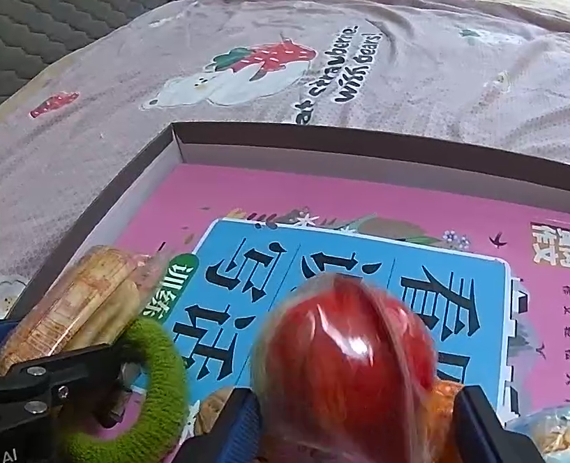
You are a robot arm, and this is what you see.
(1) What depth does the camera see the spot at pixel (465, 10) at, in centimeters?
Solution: roughly 53.4 centimeters
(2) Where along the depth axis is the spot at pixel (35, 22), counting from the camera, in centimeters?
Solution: roughly 68.0 centimeters
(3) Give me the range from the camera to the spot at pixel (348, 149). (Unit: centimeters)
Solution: roughly 26.1 centimeters
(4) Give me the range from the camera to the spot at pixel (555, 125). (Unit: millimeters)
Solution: roughly 287 millimeters
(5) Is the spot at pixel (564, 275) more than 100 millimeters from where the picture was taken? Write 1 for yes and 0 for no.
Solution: 1
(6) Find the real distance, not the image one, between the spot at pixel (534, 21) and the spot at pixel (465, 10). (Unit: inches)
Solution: roughly 4.1 inches
